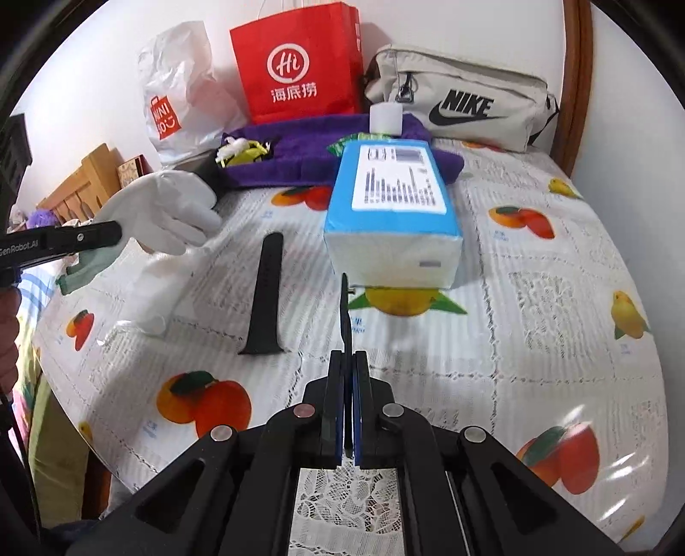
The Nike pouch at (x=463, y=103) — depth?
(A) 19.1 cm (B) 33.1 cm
(B) 33.1 cm
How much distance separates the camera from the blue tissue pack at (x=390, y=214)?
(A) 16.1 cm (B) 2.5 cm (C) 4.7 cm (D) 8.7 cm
(A) 16.1 cm
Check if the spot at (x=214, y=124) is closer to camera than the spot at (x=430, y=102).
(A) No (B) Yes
(A) No
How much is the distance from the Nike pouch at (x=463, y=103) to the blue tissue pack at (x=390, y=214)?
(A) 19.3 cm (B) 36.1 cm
(B) 36.1 cm
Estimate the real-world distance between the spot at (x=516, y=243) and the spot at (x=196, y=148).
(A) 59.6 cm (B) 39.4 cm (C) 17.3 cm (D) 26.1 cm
(A) 59.6 cm
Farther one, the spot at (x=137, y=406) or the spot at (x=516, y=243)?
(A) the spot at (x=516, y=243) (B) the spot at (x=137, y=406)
(A) the spot at (x=516, y=243)
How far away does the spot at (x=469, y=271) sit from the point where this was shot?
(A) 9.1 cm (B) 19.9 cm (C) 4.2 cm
(B) 19.9 cm
